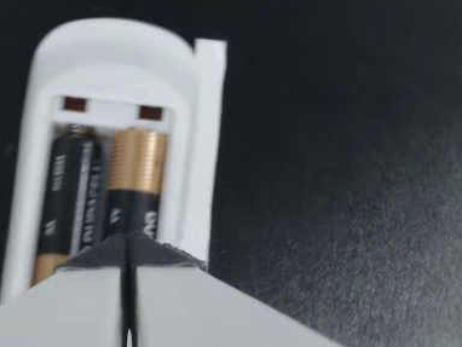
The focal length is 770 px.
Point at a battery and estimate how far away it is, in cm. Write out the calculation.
Location: (137, 150)
Opposite edges: (108, 180), (160, 186)
Apparent size = sqrt((160 - 108)**2 + (186 - 180)**2) = 52 px
Physical size ~ 1.3 cm
Depth = focal length * physical size / apparent size = 770 * 1.3 / 52 = 19.2 cm
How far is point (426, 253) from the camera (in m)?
0.220
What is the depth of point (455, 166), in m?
0.226
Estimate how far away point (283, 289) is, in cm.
21.6
